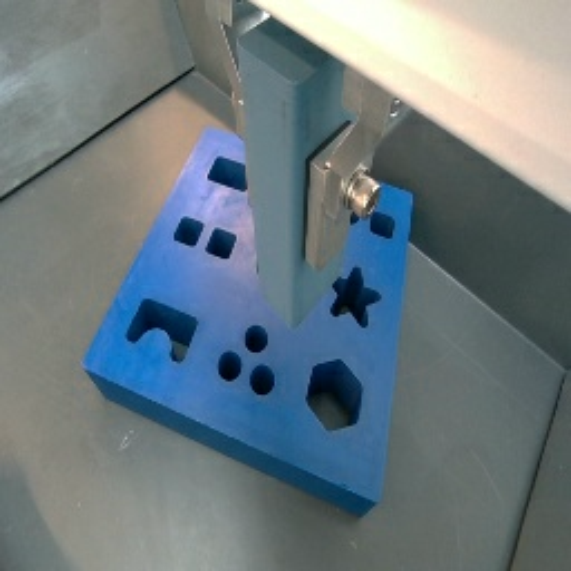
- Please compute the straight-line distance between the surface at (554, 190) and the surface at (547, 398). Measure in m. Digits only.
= 0.341
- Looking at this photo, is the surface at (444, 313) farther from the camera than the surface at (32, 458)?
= yep
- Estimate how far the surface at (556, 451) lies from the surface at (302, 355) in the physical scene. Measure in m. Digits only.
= 0.222
